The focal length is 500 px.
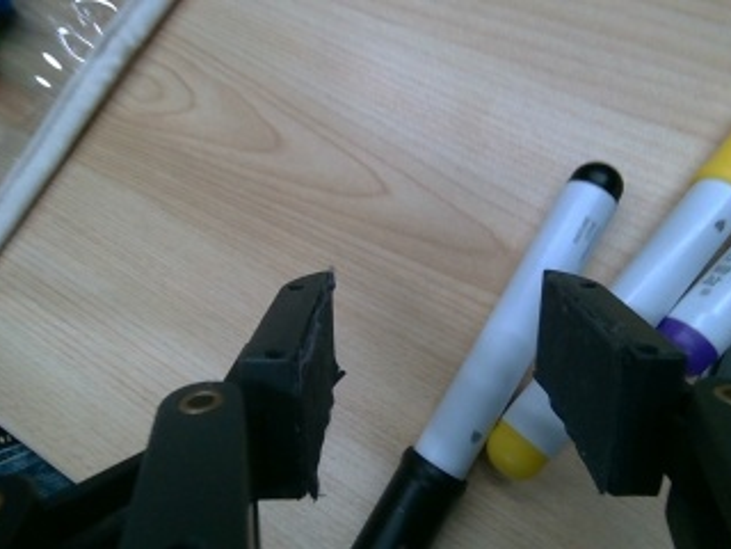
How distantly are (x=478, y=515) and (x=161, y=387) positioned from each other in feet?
0.322

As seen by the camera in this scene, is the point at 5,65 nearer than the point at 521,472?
No

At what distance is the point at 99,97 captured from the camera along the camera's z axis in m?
0.177

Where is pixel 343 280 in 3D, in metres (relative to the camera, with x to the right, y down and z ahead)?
(-0.006, 0.002, 0.149)

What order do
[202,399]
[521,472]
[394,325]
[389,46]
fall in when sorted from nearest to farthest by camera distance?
[202,399]
[521,472]
[394,325]
[389,46]

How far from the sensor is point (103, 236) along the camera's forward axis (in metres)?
0.168

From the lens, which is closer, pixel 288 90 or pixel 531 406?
pixel 531 406

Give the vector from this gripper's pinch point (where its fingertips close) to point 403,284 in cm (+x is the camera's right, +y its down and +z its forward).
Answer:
(-0.4, -0.3, 3.4)

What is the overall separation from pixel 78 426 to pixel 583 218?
0.158m

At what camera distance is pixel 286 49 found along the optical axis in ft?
0.565

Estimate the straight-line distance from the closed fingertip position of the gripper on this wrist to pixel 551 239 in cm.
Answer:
4.0

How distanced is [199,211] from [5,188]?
0.069 m

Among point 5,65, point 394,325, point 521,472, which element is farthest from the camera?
point 5,65

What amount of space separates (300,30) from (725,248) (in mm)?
149

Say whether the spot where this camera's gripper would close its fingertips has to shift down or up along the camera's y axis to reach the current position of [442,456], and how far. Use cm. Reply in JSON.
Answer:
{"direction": "down", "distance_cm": 3.9}

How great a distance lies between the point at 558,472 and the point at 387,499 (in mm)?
45

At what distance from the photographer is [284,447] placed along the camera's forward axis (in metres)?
0.072

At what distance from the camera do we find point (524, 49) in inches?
6.11

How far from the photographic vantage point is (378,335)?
0.143m

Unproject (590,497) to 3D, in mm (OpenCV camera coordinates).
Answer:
(57, 57, 122)

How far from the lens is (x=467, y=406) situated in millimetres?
125

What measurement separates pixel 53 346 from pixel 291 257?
8.2 cm

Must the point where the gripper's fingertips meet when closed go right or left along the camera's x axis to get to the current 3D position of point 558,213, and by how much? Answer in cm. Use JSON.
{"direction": "right", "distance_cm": 3.6}

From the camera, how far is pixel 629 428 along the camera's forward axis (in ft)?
0.222

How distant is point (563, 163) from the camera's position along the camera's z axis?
0.144 m

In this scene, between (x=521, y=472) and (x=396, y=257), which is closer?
(x=521, y=472)

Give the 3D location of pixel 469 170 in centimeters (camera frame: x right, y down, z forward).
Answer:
(3.2, -3.2, 14.9)
